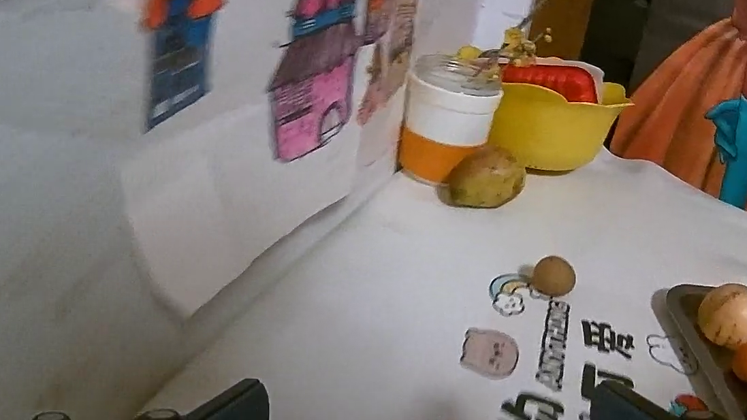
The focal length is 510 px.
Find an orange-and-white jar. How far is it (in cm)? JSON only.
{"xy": [453, 101], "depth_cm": 41.1}
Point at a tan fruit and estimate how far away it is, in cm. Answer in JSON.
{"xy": [729, 316], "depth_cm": 30.2}
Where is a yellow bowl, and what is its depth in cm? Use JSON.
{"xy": [547, 132], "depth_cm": 48.1}
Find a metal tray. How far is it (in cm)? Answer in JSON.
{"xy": [733, 396], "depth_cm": 26.4}
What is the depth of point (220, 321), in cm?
24.6
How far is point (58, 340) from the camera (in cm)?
14.4
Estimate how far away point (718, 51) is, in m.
0.732
